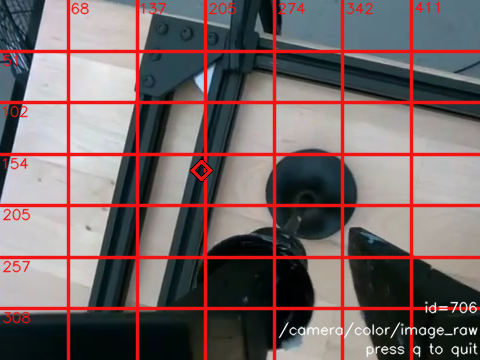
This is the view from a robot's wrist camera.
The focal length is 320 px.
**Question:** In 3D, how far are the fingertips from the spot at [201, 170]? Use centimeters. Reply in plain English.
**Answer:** Approximately 15.4 cm.

